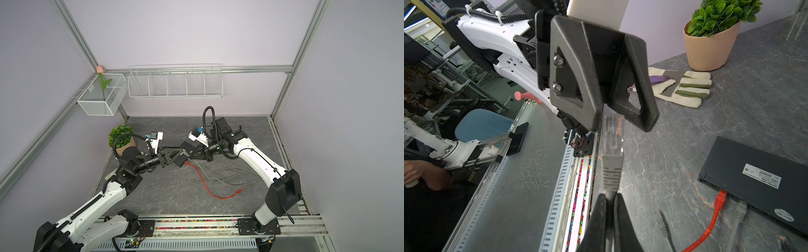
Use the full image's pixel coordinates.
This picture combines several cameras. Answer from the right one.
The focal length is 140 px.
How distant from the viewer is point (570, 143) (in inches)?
21.23

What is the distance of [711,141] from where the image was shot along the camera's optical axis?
0.343 metres

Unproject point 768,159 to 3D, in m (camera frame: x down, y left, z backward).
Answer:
(0.067, -0.296, -0.262)

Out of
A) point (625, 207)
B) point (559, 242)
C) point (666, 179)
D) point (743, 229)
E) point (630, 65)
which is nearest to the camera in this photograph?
point (625, 207)

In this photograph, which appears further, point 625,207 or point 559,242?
point 559,242

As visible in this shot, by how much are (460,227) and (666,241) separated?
73.4 centimetres

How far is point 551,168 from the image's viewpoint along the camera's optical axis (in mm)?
511

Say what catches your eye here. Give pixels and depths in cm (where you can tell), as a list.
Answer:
- switch (731, 157): 28.8 cm
- plug (612, 139)

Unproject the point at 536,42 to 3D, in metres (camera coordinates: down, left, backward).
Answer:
(-0.061, 0.059, -0.118)

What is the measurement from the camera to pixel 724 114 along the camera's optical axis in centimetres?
36.7

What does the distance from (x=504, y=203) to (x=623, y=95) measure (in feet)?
2.004

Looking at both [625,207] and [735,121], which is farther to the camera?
[735,121]

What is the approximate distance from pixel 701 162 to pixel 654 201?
0.448ft

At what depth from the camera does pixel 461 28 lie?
0.284m

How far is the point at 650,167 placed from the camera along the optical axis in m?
0.368

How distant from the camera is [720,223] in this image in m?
0.260

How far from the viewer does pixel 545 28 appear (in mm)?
116

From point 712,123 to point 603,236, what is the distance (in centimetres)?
40.8
